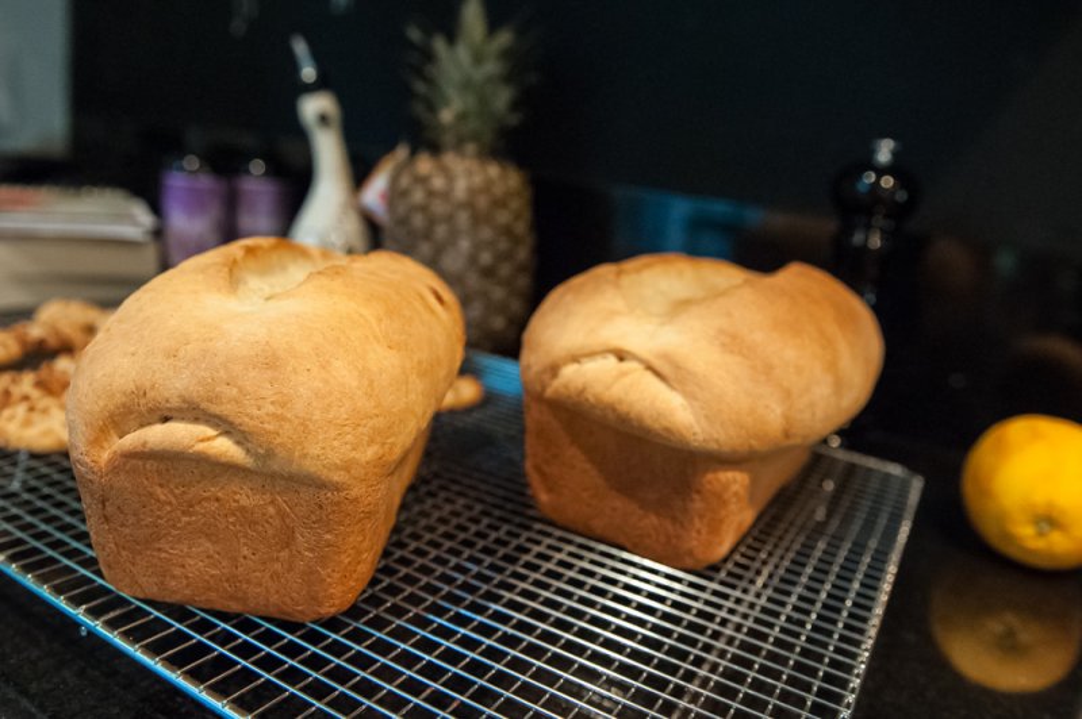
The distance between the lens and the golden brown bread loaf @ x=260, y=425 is 20.9 in.
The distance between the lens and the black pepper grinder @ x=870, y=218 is 29.4 in.
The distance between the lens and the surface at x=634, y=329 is 24.6 in.
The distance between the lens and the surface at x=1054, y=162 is 29.3 in.
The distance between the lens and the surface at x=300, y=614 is 22.2 in.
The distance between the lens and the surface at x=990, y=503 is 26.7 in.
